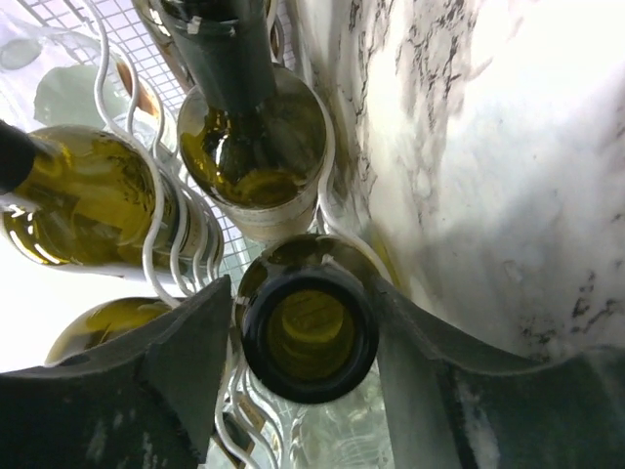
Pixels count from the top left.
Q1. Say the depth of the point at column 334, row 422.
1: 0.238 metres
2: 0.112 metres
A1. 1

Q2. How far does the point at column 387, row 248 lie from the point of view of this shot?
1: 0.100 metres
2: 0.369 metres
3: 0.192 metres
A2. 3

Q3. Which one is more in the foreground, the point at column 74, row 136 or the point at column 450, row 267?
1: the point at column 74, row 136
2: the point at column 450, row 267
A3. 2

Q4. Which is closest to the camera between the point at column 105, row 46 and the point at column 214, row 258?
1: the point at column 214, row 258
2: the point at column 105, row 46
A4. 2

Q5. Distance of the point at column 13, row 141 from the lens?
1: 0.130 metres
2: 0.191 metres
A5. 1

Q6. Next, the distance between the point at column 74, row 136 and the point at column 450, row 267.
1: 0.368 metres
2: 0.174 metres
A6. 2

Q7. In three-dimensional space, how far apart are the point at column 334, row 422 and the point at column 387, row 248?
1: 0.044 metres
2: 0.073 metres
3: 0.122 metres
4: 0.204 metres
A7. 3

